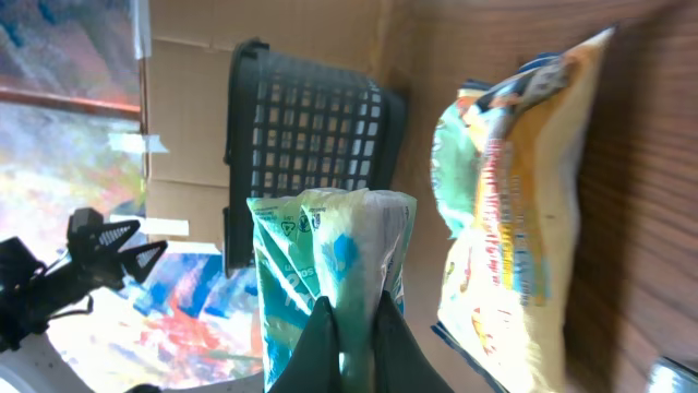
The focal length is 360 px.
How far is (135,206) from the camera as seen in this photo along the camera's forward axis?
1077 millimetres

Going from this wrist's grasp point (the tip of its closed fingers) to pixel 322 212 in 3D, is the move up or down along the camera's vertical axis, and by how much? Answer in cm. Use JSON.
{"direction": "up", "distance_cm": 3.0}

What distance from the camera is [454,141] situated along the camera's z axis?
299mm

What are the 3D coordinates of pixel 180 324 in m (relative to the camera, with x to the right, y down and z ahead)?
(-0.590, 0.463, 1.257)

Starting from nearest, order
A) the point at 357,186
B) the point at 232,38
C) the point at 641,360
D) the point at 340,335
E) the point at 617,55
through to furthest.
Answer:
the point at 340,335 → the point at 641,360 → the point at 617,55 → the point at 357,186 → the point at 232,38

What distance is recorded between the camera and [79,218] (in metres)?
0.556

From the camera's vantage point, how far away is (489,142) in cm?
19.0

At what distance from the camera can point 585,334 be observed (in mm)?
190

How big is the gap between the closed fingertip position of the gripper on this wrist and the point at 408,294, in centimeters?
40.9

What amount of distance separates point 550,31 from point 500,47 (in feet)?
0.216

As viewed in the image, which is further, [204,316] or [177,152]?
[204,316]

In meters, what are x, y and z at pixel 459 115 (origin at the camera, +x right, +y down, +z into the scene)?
(0.089, -0.062, 0.276)

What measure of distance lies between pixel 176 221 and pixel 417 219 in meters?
0.884

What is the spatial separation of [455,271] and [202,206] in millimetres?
989

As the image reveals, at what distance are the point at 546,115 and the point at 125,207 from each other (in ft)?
3.894

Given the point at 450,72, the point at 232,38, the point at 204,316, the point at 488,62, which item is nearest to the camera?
the point at 488,62

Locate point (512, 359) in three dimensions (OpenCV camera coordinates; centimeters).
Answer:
(8.7, 8.6, 18.4)

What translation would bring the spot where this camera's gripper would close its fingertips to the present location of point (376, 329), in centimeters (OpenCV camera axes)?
(0.7, -0.7, -2.2)

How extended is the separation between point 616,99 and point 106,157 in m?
1.180

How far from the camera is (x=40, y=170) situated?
3.308 feet

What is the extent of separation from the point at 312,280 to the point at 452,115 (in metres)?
0.231

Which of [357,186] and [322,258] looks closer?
[322,258]

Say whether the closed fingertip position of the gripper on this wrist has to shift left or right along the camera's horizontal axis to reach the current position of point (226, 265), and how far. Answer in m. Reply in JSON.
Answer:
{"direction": "left", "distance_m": 0.211}

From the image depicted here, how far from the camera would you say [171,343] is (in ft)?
4.197

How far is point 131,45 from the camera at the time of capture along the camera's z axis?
0.913 m

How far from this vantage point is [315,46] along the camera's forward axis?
3.075 ft

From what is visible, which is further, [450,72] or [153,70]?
[153,70]
